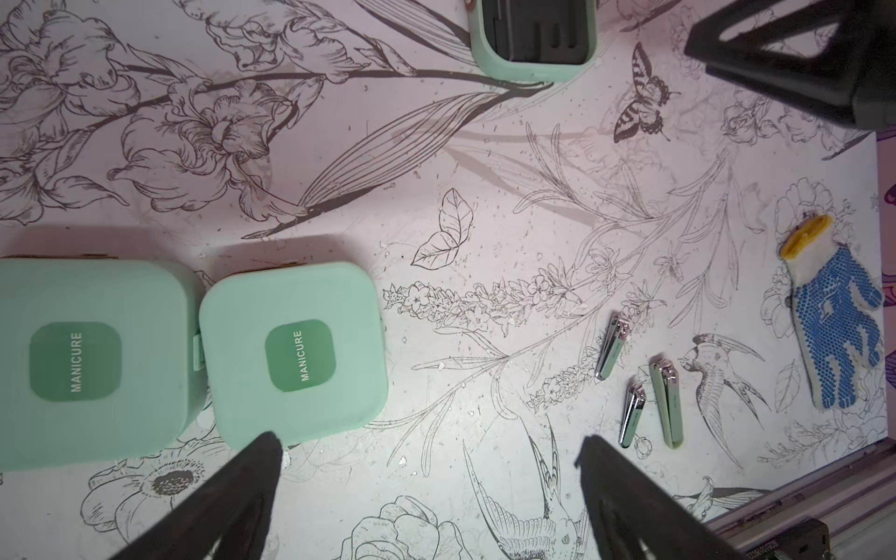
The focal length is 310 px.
Relative to the hand, does the mint-green rounded-square plastic case at (290,323) fall on the left or right? Tell me briefly.
Looks like left.
how far ahead along the gripper direction is the mint-green rounded-square plastic case at (290,323)
(Unit: centimeters) Tell me briefly.
Still 10.2 centimeters.
